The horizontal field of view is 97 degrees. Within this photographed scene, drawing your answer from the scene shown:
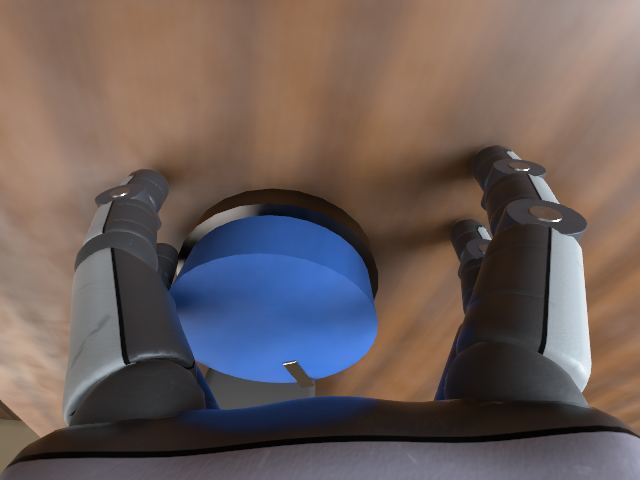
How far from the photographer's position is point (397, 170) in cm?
12.9

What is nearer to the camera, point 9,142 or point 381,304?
point 9,142

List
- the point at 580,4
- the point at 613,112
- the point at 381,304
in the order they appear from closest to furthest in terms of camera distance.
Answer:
the point at 580,4 < the point at 613,112 < the point at 381,304

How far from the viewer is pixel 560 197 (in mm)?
137

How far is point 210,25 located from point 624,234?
0.220 metres

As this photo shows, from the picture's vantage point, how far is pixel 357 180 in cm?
13.2

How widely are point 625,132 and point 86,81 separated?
8.59 inches

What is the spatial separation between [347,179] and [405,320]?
11.7 cm

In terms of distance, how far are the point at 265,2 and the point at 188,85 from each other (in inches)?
1.59

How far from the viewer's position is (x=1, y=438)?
7.103 ft

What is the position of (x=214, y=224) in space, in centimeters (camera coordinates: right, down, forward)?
(-4.8, -0.7, 12.9)

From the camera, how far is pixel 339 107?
0.112 m

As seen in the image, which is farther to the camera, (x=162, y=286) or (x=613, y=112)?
(x=613, y=112)

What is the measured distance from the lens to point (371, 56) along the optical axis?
0.102m

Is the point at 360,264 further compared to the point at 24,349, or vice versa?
the point at 24,349

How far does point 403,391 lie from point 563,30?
271 mm

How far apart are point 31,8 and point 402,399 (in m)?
0.343

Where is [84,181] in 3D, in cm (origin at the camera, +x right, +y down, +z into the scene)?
(-11.1, -2.8, 13.2)

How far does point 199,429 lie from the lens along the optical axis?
1.39 inches

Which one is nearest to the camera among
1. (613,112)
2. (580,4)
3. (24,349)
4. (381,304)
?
(580,4)

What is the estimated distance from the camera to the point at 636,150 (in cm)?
12.3

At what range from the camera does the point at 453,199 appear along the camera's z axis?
0.138 meters

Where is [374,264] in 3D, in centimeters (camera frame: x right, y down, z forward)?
(2.8, 1.3, 14.5)
